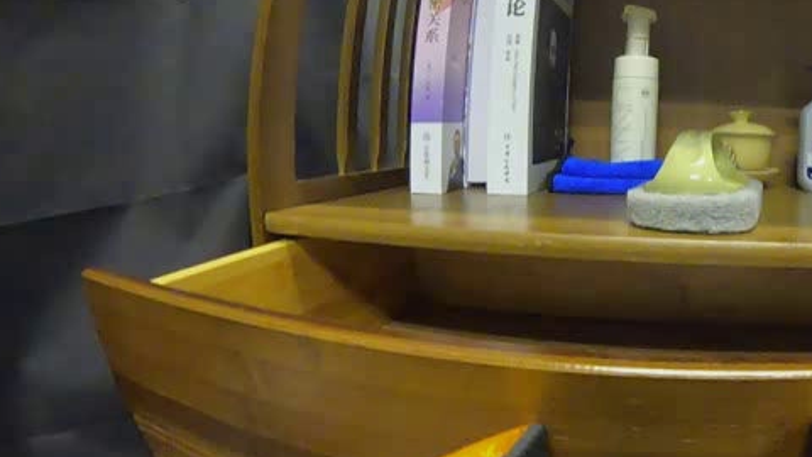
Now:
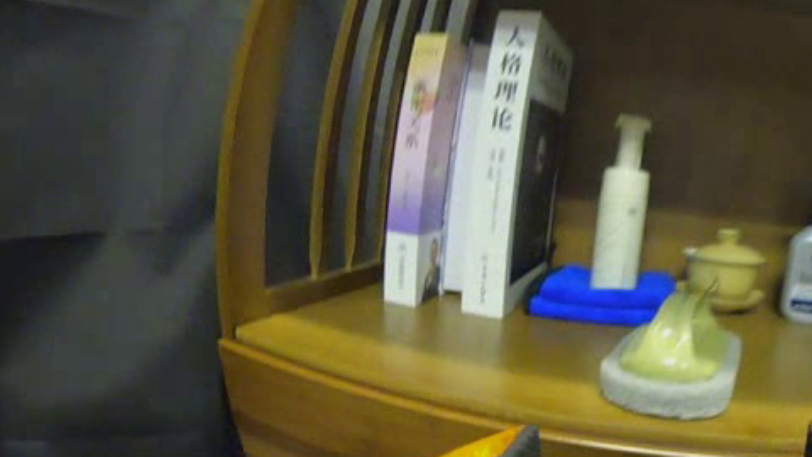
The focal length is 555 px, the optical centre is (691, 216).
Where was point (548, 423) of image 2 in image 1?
[579, 245]
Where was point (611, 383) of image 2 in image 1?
[637, 205]
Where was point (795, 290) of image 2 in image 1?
[810, 159]
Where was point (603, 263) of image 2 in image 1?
[621, 142]
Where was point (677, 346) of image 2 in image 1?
[700, 164]
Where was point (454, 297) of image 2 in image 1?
[479, 186]
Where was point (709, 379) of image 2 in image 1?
[735, 192]
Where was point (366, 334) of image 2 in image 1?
[394, 208]
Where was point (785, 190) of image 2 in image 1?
[790, 81]
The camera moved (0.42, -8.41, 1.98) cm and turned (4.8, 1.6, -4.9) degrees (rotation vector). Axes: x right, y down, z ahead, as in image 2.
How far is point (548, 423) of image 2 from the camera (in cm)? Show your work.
Same point in image 1: (579, 245)
Lens distortion: too large to triangulate
Depth by eye ~ 25.2 cm
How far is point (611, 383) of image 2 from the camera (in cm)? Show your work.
Same point in image 1: (637, 205)
Lens distortion: too large to triangulate
Depth by eye ~ 28.0 cm
